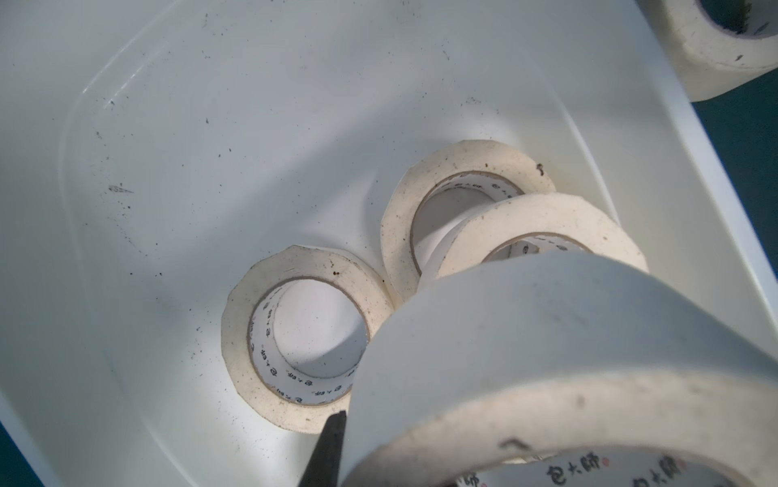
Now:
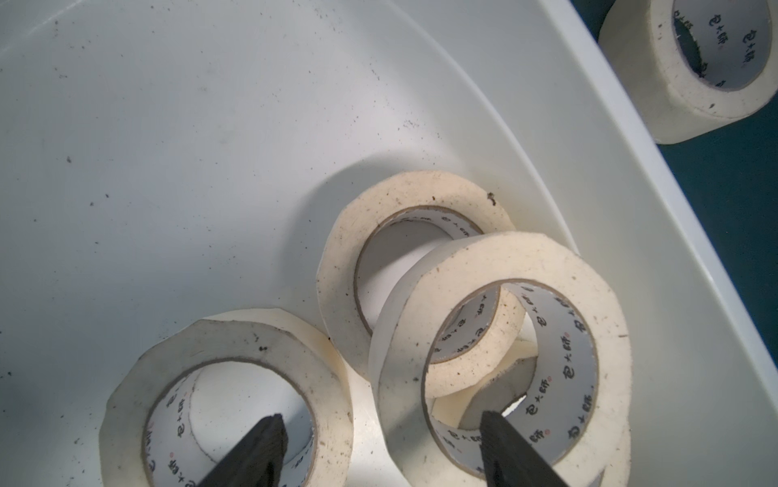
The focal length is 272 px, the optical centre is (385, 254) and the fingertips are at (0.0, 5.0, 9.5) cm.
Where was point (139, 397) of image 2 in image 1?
[249, 296]
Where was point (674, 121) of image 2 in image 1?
[699, 78]
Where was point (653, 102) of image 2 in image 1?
[674, 62]
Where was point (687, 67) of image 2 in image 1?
[708, 21]
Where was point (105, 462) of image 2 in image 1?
[223, 337]
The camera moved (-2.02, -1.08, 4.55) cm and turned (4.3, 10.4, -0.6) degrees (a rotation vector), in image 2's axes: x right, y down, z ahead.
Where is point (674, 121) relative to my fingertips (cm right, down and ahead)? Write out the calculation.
In image 1: (699, 78)
Lens distortion: small
Corrected for the turn = (699, 78) rotated by (-4.3, -10.4, 0.6) degrees = (595, 133)
Shift in x = 595 - 674 = -79 px
Pixels from centre = 595 - 385 = 210 px
Depth = (focal length * move right - pixels from centre * move ahead) / shift = (272 * (-2.02) - 210 * 4.55) / (-79) = (-549.44 - 955.5) / (-79) = -1504.94 / (-79) = 19.0 cm
Right of the camera ≈ 20.2 cm
Down from the camera ≈ -8.7 cm
From the fingertips = (right, down, depth) - fingertips = (20.2, -8.7, 19.0) - (0.0, 5.0, 9.5) = (20.2, -13.7, 9.5) cm
Between the fingers? no
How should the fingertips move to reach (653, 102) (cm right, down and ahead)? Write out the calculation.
In image 1: (674, 62)
Lens distortion: small
Corrected for the turn = (674, 62) rotated by (-4.3, -10.4, 0.6) degrees = (577, 118)
Shift in x = 577 - 653 = -76 px
Pixels from centre = 577 - 385 = 192 px
Depth = (focal length * move right - pixels from centre * move ahead) / shift = (272 * (-2.02) - 192 * 4.55) / (-76) = (-549.44 - 873.6) / (-76) = -1423.04 / (-76) = 18.7 cm
Right of the camera ≈ 18.4 cm
Down from the camera ≈ -9.8 cm
From the fingertips = (right, down, depth) - fingertips = (18.4, -9.8, 18.7) - (0.0, 5.0, 9.5) = (18.4, -14.8, 9.2) cm
Between the fingers? no
